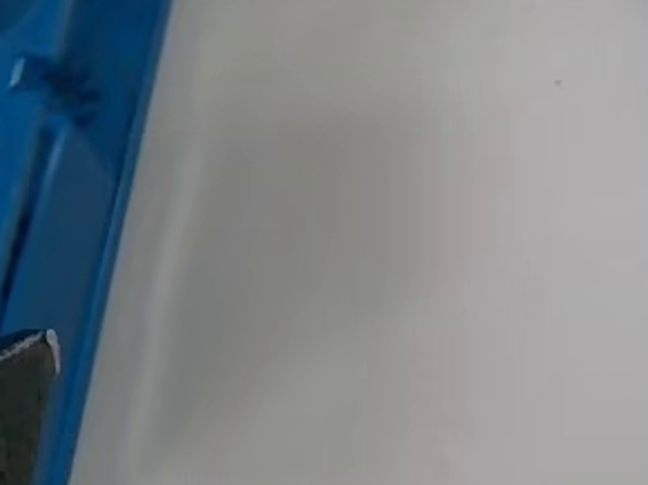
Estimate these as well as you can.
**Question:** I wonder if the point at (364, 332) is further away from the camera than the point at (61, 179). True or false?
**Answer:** true

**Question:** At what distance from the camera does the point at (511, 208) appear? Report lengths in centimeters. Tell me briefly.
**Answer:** The point at (511, 208) sits 17.5 cm from the camera.

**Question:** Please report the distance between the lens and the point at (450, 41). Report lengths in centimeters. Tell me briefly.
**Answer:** From the viewpoint of this photo, the point at (450, 41) is 19.1 cm away.

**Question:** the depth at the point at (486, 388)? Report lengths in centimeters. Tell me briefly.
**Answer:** The point at (486, 388) lies at roughly 16.2 cm from the camera.

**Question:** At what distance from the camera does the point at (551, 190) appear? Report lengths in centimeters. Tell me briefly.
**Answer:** The point at (551, 190) is at a depth of 17.6 cm.

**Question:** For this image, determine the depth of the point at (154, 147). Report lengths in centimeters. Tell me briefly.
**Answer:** The point at (154, 147) is at a depth of 18.7 cm.

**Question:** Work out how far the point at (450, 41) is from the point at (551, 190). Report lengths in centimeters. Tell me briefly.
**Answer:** The 3D distance between the point at (450, 41) and the point at (551, 190) comes to 4.0 cm.

